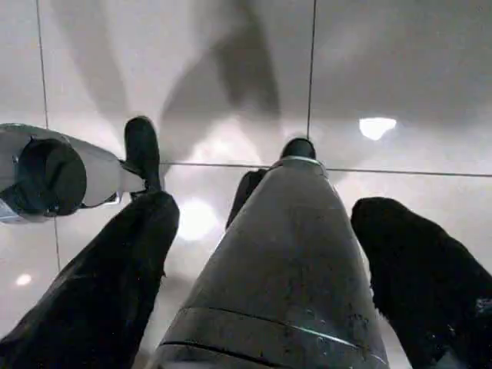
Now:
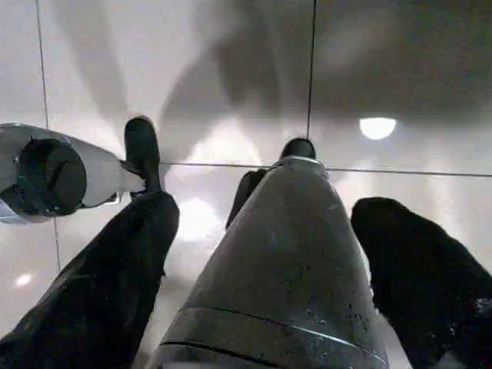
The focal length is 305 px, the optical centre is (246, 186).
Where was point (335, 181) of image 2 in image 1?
[335, 181]
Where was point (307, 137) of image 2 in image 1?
[306, 137]
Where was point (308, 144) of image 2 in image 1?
[308, 144]
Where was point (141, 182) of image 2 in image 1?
[141, 182]
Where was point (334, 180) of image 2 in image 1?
[334, 180]
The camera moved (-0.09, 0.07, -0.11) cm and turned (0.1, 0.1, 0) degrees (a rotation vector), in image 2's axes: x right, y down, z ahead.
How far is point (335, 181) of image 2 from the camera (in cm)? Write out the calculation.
Match in image 1: (335, 181)
Lens distortion: small
Without the rotation = (335, 181) rotated by (-0.1, -0.1, 0) degrees = (334, 182)
Shift in x = 334 - 335 = -1 px, too small to triangulate
Depth ≈ 48.7 cm
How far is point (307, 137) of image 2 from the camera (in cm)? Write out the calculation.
Match in image 1: (306, 137)
Lens distortion: small
Without the rotation = (306, 137) rotated by (-0.1, -0.1, 0) degrees = (305, 138)
Shift in x = 305 - 307 = -2 px, too small to triangulate
Depth ≈ 48.1 cm
